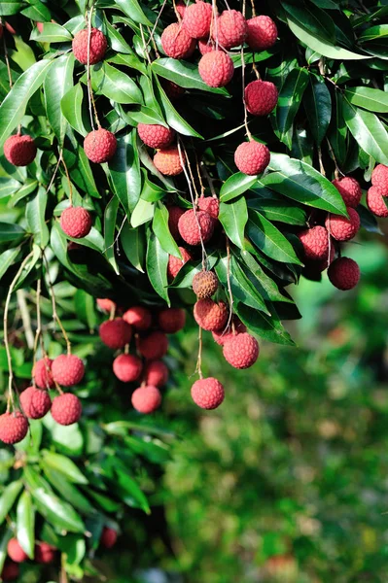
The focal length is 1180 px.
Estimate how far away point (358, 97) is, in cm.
113.4
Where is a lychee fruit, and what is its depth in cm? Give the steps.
Position in the image: (93, 44)
Edge pixels: (86, 64), (93, 28)
Apparent span = √((93 − 86)² + (64 − 28)²) = 37 px
Actual span ≈ 3.4 cm
Distance = focal length × actual span ÷ apparent span = 1180 × 3.4 ÷ 37 = 108.4 cm
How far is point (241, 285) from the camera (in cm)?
110.5
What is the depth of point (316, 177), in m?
1.099
